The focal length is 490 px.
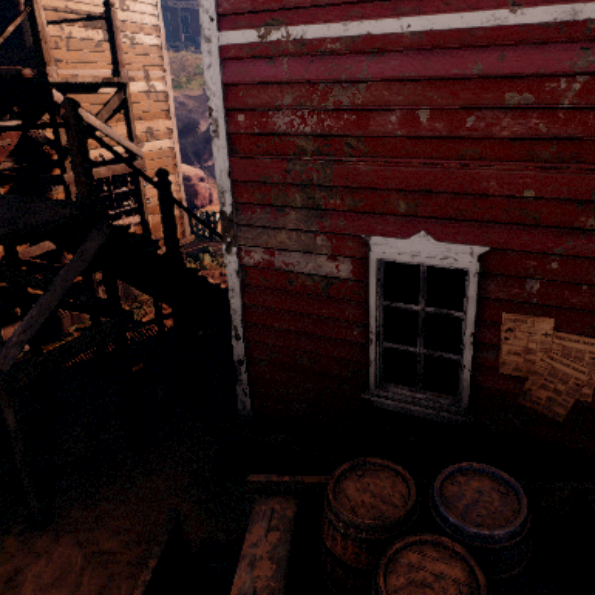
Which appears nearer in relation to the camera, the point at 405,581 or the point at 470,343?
the point at 405,581

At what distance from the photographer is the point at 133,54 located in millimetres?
10715

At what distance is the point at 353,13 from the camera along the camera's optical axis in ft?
12.0

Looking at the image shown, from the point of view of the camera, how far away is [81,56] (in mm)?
9617

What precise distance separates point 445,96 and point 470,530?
2988mm

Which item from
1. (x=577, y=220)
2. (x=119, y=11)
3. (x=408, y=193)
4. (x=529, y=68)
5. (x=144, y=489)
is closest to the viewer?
(x=529, y=68)

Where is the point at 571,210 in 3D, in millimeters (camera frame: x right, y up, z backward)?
(2029, 647, -3463)

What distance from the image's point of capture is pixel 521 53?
323 cm

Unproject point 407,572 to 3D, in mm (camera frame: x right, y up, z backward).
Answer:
(640, -1548, -2898)

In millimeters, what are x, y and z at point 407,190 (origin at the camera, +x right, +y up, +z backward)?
(923, 896, -3980)

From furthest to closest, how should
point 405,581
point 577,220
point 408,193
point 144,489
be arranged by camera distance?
point 144,489 > point 408,193 > point 577,220 > point 405,581

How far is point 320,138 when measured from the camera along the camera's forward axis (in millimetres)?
4167

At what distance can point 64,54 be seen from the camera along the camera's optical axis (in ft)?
30.5

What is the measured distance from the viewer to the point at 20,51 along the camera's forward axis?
43.9 ft

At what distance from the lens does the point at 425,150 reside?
149 inches

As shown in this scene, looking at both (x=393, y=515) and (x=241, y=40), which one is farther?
(x=241, y=40)

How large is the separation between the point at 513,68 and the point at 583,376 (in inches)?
96.3

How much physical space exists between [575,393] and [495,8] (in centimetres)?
302

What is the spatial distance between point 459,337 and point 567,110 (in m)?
2.49

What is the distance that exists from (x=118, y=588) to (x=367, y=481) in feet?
10.5

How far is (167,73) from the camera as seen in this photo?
11617 mm

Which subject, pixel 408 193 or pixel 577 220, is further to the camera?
pixel 408 193

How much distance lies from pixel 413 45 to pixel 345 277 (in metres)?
2.03
